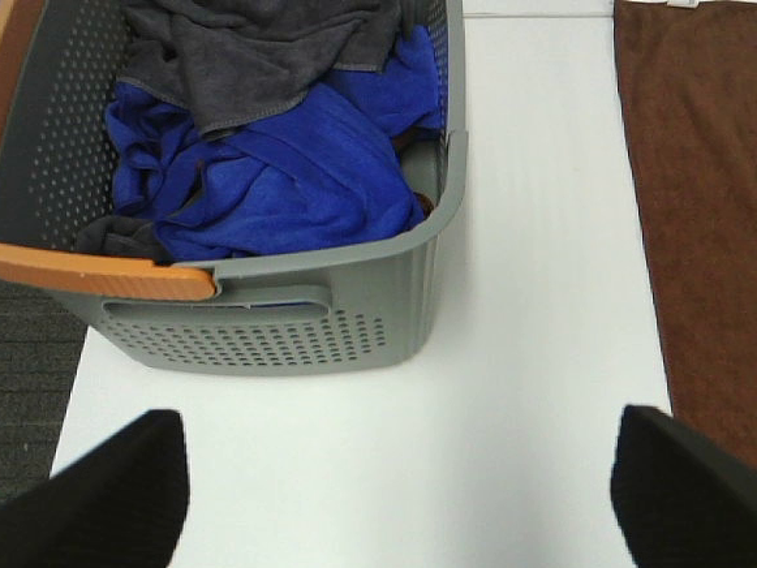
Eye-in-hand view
Identify whether the grey basket at x=280, y=305 is left or right of the gripper in the image. Return JSON. -> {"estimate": "left"}
What's the forward offset of the grey basket at x=280, y=305 from the fingertips along the tool axis? Give it in m. Return JSON. -> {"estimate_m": 0.233}
